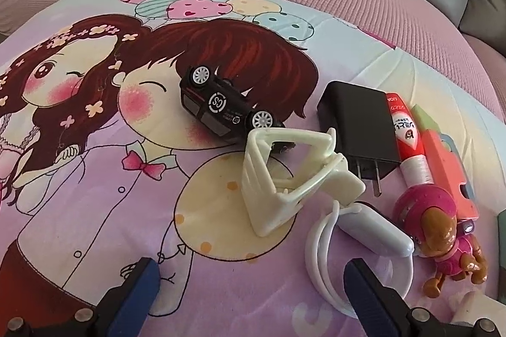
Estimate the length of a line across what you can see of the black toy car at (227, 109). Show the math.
Real span ~ 2.6 cm
Opposite edges: (211, 131), (240, 93)
Span in the image = sqrt((240 - 211)**2 + (131 - 93)**2) = 48 px
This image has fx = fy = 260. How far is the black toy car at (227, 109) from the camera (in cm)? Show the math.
Distance = focal length * real span / span in the image = 260 * 2.6 / 48 = 14.1 cm
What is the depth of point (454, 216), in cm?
10.6
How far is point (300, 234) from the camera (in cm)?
13.1
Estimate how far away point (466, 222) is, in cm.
11.8
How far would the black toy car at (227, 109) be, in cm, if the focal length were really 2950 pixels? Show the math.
Distance = focal length * real span / span in the image = 2950 * 2.6 / 48 = 159.8 cm
